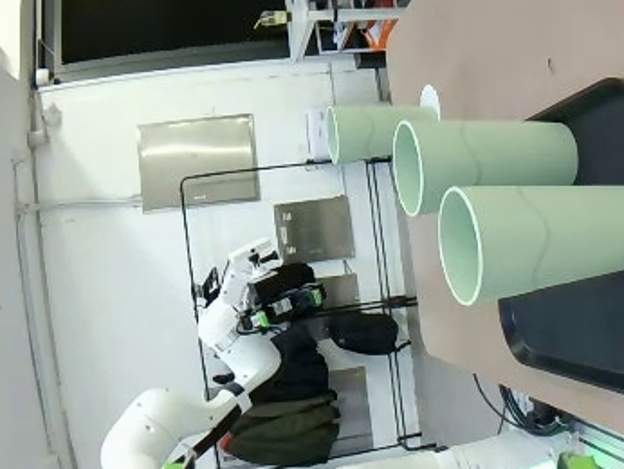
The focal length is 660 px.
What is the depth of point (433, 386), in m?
4.066
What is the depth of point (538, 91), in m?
0.635
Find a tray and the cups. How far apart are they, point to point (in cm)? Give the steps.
Tray: at (610, 329), depth ≈ 56.6 cm
Cups: at (547, 242), depth ≈ 44.3 cm
Difference in the image plane ≈ 11.7 cm
Depth difference = 56.6 - 44.3 = 12.3 cm
Total distance = √(difference in the image plane² + depth difference²) = √(11.7² + 12.3²) = 17.0 cm
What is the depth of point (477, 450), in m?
1.002
